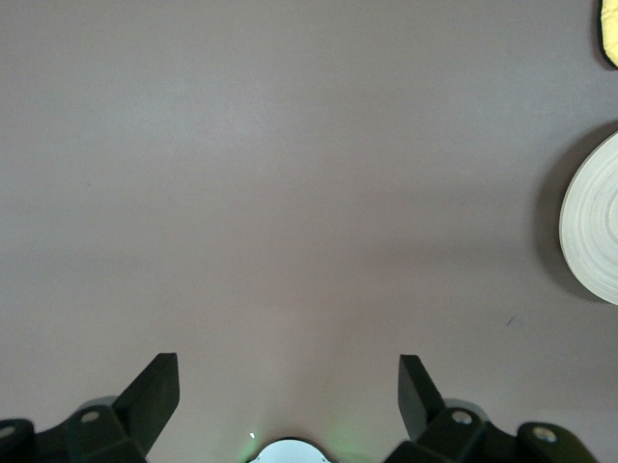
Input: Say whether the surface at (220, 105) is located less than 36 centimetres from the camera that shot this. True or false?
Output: False.
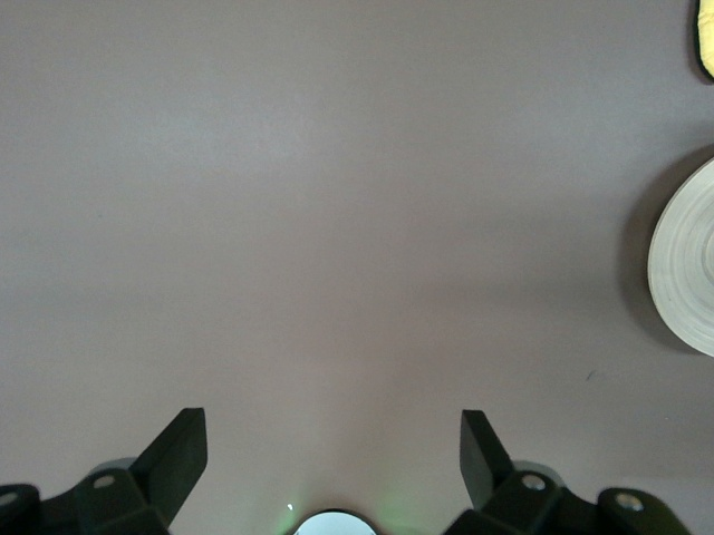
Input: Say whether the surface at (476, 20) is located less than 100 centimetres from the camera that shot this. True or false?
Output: True.
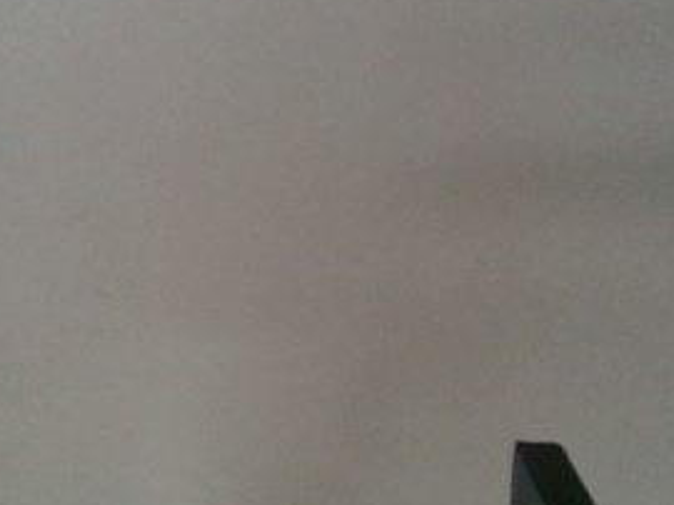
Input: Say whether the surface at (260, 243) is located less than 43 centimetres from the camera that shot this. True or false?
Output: False.
